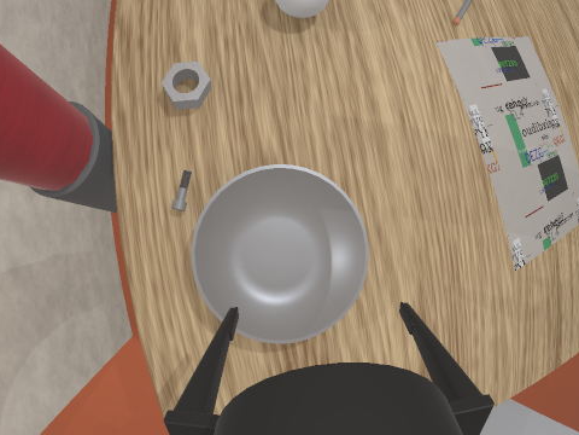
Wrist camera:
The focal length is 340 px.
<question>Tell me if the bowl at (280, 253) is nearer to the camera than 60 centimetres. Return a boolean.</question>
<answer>true</answer>
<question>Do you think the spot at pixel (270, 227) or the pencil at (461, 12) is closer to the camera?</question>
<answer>spot at pixel (270, 227)</answer>
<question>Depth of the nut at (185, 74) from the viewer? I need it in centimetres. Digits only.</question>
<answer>28.5</answer>
